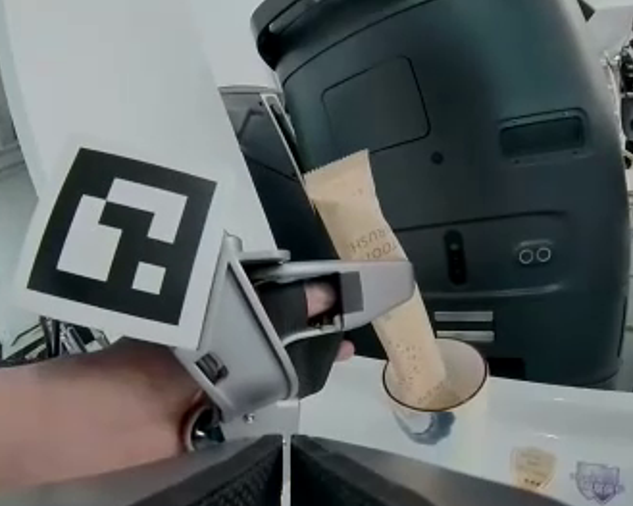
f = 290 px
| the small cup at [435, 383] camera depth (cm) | 19.0 |
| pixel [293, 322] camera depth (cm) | 12.1 |
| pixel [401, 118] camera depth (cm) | 41.0 |
